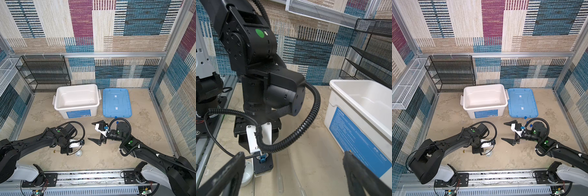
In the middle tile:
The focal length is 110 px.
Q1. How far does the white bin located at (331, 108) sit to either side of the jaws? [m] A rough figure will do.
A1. From here, 0.13 m right.

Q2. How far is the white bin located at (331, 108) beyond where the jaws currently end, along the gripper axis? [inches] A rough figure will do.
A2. 11 in along the approach axis.

